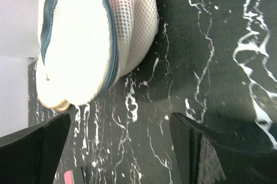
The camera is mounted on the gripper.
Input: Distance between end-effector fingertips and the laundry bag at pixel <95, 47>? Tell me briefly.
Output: Estimated at 7.4 cm.
